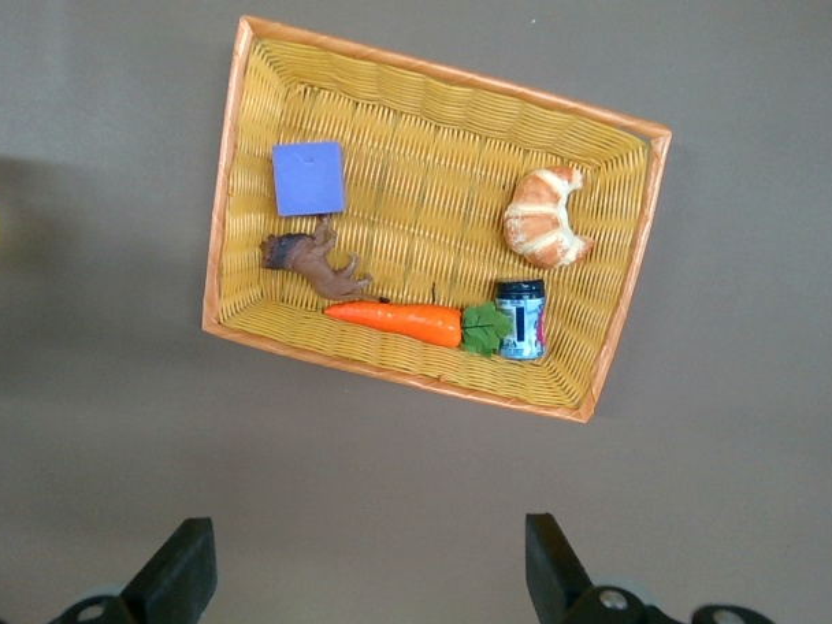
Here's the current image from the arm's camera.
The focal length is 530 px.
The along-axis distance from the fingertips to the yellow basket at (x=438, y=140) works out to 38.7 cm.
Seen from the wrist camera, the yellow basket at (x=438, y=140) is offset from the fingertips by 4.6 cm right.
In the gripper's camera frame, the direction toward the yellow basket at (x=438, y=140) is up.
